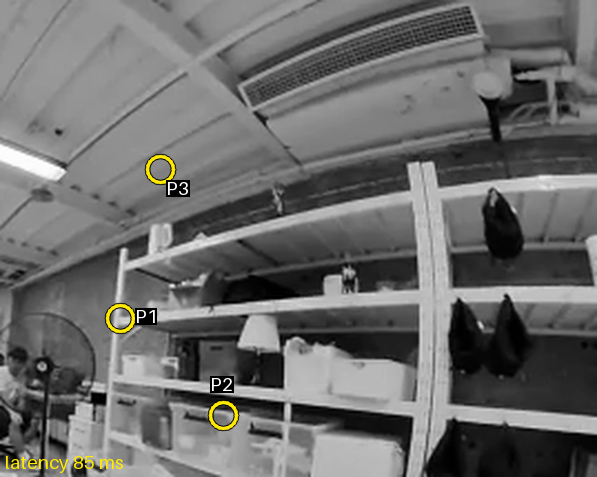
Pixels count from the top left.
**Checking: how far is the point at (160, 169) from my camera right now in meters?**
2.92 m

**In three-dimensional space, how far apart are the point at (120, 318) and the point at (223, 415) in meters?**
1.13 m

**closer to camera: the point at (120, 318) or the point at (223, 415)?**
the point at (223, 415)

